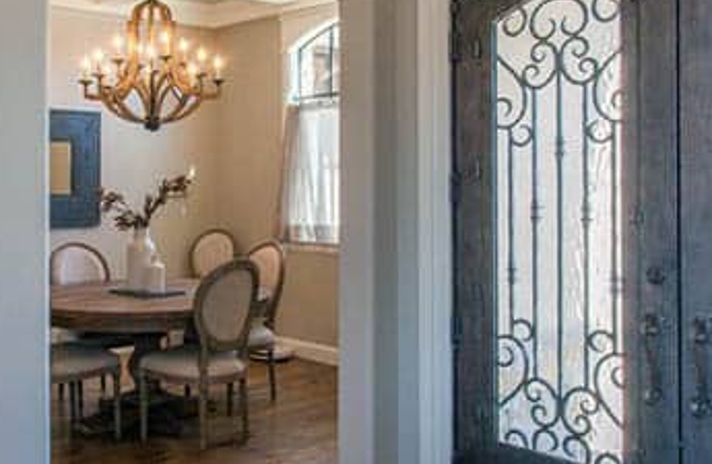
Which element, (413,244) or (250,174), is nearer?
(413,244)

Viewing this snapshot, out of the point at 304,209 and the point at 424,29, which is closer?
the point at 424,29

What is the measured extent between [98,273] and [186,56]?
1.79 meters

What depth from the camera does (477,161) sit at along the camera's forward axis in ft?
11.7

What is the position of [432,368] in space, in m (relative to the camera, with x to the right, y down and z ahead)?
(0.31, 0.57, 3.79)

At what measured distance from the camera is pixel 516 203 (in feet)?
11.4

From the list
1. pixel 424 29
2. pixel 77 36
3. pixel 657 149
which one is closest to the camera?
pixel 657 149

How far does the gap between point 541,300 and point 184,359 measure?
7.32ft

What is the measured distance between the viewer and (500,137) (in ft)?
11.5

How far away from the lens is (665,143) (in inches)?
120

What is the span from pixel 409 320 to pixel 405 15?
1357 millimetres

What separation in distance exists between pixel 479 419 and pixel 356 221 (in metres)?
0.97

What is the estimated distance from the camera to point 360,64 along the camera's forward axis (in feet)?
12.5

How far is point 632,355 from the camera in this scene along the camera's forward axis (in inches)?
125

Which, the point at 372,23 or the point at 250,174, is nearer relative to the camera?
the point at 372,23

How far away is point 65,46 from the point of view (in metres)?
6.79

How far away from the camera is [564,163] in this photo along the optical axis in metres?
3.32

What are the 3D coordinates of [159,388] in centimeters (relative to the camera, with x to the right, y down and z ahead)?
(-135, 105, 576)

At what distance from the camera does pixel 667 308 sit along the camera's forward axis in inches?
121

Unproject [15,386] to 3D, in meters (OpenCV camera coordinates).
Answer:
(-1.07, 0.48, 2.61)

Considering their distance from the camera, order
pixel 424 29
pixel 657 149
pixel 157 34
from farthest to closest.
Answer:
pixel 157 34 → pixel 424 29 → pixel 657 149

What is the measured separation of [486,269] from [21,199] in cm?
187

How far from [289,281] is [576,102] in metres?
4.43
